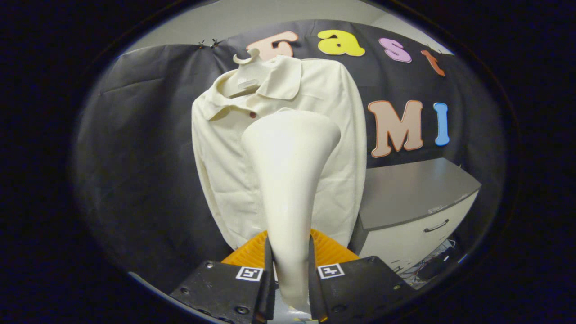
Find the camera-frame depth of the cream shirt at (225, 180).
32.1 cm
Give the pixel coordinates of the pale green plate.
pale green plate not visible
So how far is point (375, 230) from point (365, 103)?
59.8 cm
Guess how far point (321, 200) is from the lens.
30.4 cm
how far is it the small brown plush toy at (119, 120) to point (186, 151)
not visible
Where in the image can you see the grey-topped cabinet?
(414, 193)
